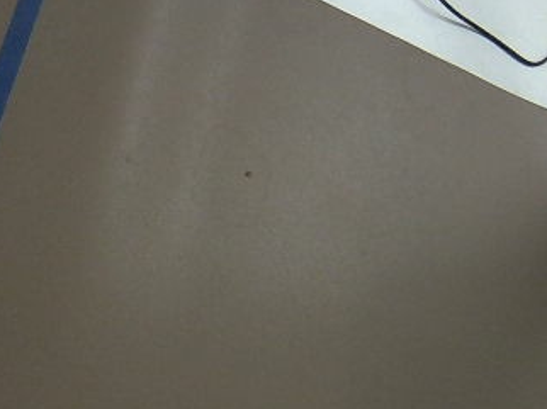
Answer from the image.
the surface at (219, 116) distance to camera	0.39m
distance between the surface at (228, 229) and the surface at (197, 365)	0.07m
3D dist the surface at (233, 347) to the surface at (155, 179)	0.08m
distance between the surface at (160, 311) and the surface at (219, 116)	0.10m
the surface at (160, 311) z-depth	0.34m
